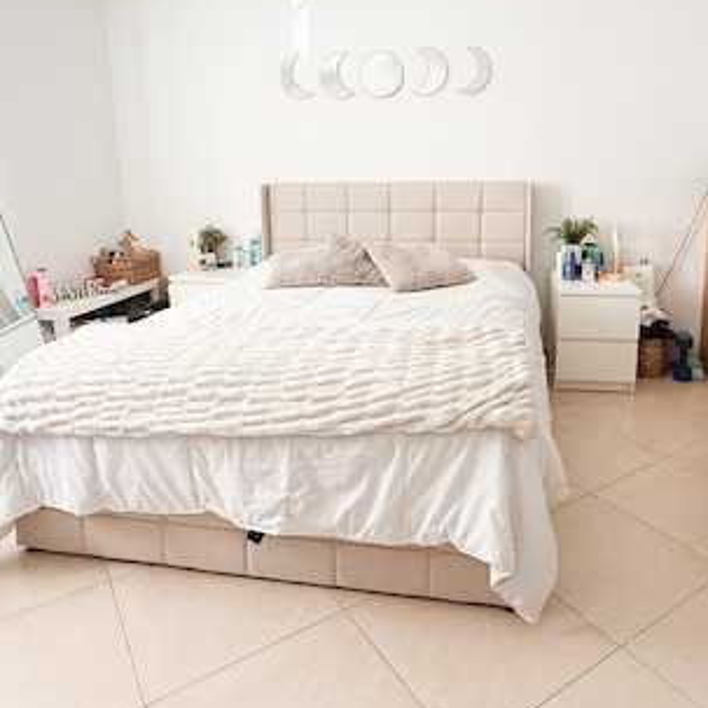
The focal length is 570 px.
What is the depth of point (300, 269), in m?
3.13
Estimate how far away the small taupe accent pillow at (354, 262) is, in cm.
313.1
